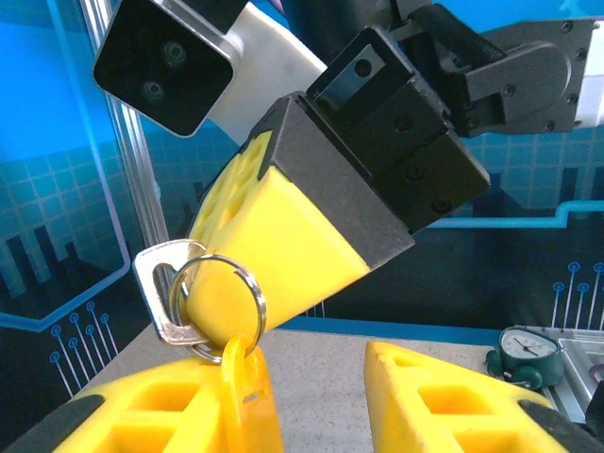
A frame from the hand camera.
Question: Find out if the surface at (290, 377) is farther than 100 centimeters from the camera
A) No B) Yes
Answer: A

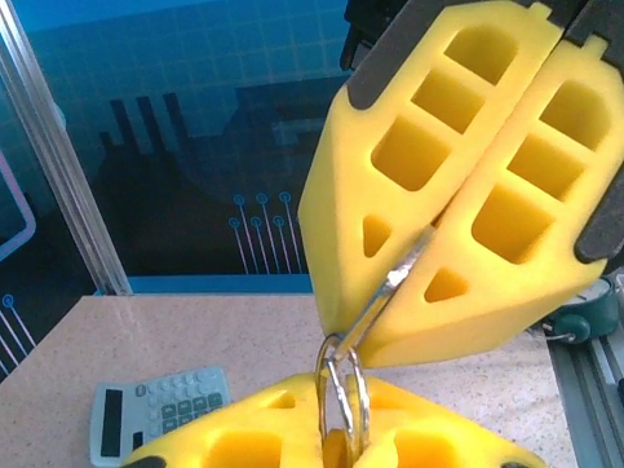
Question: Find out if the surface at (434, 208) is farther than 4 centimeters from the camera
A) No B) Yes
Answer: B

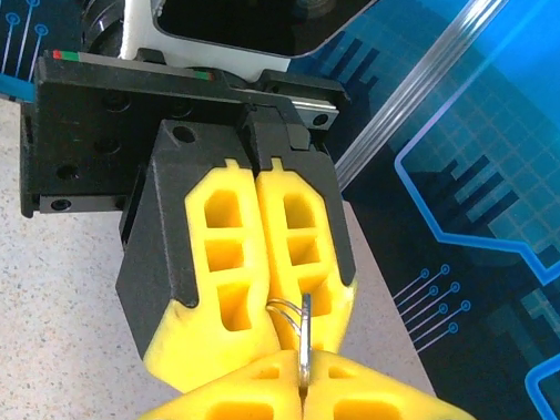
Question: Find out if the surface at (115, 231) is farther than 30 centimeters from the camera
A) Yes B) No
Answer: A

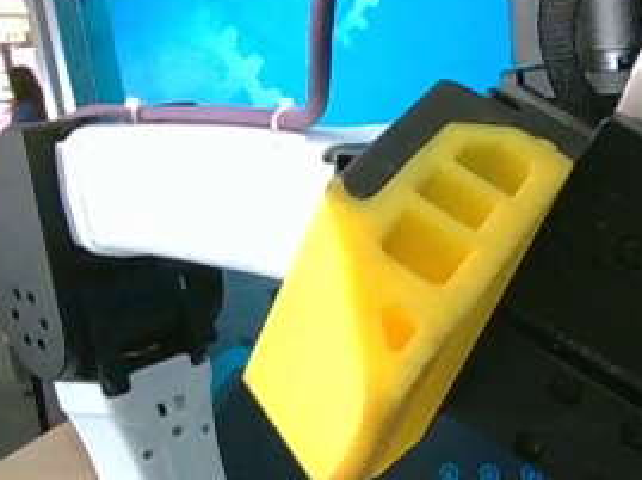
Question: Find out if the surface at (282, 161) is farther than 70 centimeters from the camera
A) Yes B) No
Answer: B

